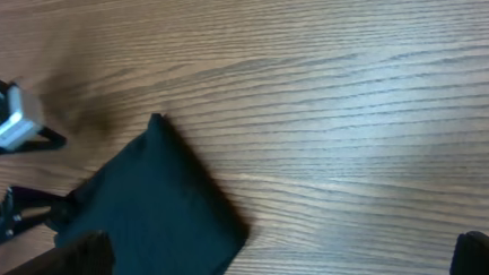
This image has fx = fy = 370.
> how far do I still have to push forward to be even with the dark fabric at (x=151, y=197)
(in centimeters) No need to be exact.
25
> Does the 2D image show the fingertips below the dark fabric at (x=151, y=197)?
yes
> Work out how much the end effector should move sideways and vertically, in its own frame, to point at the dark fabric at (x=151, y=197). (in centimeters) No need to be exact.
14 to the left, then 17 down
